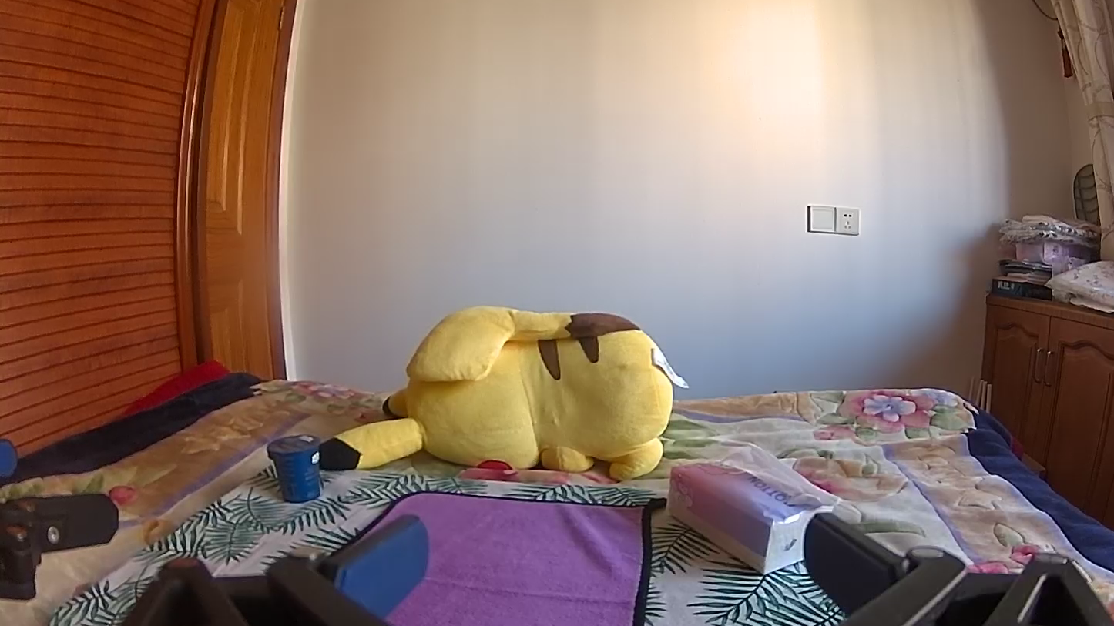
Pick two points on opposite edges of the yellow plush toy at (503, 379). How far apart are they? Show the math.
Actual span ≈ 21.5 cm
Edges: (501, 461), (506, 309)
Span in pixels = sqrt((506 - 501)^2 + (461 - 309)^2) = 152 px
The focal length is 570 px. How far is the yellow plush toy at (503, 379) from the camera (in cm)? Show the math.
Depth = focal length * actual span / span in pixels = 570 * 21.5 / 152 = 80.6 cm
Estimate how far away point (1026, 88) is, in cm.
144.9
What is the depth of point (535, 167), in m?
1.713
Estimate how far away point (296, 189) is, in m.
1.784
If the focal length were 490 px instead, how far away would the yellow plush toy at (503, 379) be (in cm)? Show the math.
Depth = focal length * actual span / span in pixels = 490 * 21.5 / 152 = 69.3 cm
